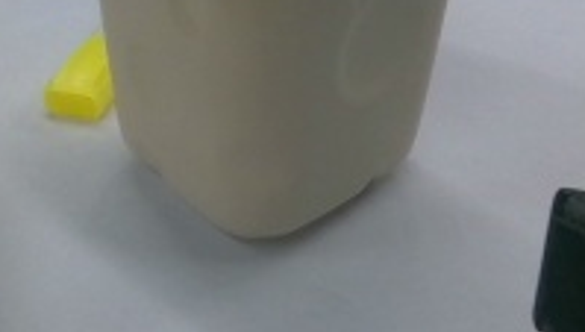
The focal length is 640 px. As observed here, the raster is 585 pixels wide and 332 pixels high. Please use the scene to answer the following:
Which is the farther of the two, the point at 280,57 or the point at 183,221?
the point at 183,221

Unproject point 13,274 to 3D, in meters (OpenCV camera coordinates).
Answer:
(-0.081, 0.032, 0.176)

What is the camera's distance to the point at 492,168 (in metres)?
0.23

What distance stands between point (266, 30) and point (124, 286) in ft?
0.27

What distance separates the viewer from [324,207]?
18.9 cm

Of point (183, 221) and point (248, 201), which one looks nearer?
point (248, 201)

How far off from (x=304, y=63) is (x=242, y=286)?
0.07 m

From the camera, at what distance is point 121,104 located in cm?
19.6

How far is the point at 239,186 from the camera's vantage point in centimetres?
17.0

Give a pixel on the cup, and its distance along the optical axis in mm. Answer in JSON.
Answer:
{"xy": [280, 13], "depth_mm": 139}

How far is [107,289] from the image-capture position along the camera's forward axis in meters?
0.17

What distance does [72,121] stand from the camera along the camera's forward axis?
0.772ft

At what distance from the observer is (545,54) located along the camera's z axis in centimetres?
28.9

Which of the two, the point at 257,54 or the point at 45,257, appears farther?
the point at 45,257

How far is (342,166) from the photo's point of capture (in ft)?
0.60

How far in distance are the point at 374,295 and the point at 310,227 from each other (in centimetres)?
3.1

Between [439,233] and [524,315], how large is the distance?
0.03 meters

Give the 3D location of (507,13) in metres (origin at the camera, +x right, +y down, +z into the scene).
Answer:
(0.099, -0.072, 0.318)
